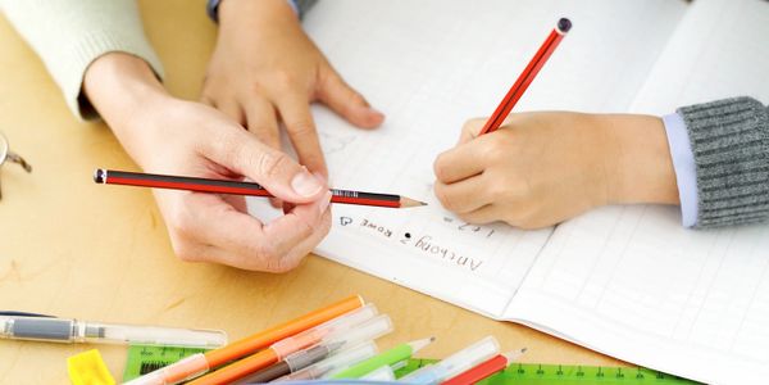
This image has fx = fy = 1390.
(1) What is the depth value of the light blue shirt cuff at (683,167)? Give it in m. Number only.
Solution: 0.773
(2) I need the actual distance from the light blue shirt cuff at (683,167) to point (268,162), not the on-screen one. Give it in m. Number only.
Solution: 0.233
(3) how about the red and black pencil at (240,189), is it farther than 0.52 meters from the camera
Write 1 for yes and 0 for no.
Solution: 1
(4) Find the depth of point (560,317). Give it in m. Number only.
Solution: 0.732
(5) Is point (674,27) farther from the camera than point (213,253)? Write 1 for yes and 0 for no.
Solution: 1
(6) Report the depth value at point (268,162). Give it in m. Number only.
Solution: 0.716
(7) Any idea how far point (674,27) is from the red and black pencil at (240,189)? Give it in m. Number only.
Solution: 0.318
